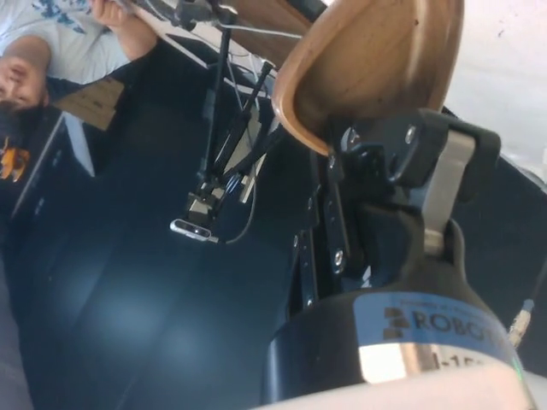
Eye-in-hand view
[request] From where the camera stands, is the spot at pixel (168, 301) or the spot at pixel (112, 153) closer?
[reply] spot at pixel (168, 301)
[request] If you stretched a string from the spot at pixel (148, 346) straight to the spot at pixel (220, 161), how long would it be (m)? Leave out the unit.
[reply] 1.19
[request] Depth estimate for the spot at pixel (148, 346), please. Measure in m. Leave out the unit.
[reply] 2.04
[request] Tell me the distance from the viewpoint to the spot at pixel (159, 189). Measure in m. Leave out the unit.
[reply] 2.45
